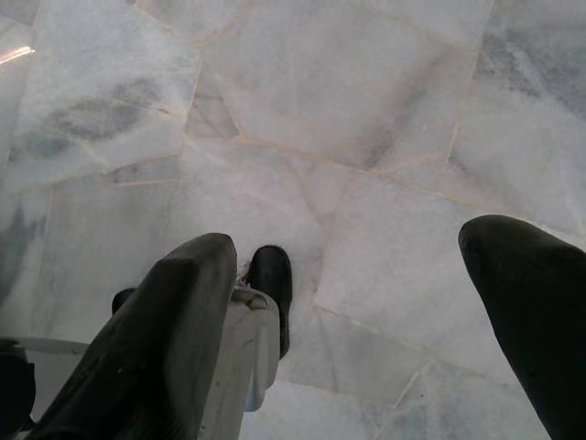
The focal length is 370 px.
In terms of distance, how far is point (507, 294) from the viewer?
0.08m

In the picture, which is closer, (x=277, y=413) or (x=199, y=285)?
(x=199, y=285)

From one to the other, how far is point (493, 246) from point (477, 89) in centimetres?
64.7

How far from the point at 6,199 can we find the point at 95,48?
0.32m

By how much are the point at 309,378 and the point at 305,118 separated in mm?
453

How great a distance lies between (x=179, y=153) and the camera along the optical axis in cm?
66.1

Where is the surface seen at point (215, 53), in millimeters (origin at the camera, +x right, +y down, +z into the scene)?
(-137, -280, 649)

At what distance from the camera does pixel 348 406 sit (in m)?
0.65

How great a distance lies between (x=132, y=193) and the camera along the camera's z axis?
26.22 inches

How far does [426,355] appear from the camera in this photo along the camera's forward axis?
639mm

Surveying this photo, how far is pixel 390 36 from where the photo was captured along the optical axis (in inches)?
24.90

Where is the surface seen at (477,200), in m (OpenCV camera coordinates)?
(0.316, -0.023, 0.636)

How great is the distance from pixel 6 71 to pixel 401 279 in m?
0.80

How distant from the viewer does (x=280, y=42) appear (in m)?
0.64

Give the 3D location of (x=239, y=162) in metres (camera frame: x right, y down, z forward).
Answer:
(-0.096, -0.090, 0.655)

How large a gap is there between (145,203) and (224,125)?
0.20 metres

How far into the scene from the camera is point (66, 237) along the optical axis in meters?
0.67

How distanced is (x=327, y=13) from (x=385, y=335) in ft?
1.85

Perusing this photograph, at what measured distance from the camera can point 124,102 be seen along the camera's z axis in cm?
66.1

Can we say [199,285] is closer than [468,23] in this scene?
Yes

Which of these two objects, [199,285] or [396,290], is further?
[396,290]
